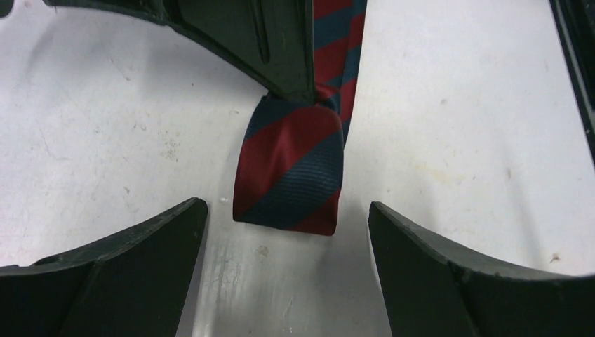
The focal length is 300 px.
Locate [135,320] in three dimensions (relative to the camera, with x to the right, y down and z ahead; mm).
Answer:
(-47, 43, 88)

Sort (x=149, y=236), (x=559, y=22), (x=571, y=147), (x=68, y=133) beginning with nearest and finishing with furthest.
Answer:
(x=149, y=236) < (x=68, y=133) < (x=571, y=147) < (x=559, y=22)

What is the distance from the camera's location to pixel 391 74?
0.648 feet

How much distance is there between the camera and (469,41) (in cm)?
21.3

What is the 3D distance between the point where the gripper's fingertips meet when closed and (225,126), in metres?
0.061

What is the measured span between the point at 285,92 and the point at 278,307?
10.5 centimetres

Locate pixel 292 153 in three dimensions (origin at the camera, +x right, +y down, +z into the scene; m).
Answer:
(-0.001, -0.008, 0.128)

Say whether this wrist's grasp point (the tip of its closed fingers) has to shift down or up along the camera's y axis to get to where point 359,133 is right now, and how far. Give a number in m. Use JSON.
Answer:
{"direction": "up", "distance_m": 0.040}

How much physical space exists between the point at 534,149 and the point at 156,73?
23.6 centimetres

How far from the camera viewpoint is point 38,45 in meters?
0.185

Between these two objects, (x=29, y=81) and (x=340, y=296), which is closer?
(x=340, y=296)

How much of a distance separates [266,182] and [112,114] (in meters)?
0.109

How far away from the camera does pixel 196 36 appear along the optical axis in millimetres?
129

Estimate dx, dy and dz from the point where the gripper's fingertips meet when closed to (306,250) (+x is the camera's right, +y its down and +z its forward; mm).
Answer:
(11, 22, 3)

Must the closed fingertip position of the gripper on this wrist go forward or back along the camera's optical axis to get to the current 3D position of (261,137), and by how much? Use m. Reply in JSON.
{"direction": "back", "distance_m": 0.018}

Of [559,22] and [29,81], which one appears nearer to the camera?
[29,81]

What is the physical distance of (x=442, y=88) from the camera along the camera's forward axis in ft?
0.643

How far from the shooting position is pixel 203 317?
0.138 m

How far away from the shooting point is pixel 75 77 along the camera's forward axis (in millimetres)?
179

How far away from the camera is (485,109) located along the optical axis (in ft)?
0.633

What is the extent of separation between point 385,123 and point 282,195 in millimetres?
91

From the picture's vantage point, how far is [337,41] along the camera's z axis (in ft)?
0.658

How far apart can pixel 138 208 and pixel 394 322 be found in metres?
0.129

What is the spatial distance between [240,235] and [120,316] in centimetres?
7.5

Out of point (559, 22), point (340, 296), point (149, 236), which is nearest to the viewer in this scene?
point (149, 236)

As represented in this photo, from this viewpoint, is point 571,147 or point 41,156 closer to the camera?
point 41,156

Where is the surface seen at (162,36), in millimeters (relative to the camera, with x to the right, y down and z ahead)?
(-86, -88, 195)
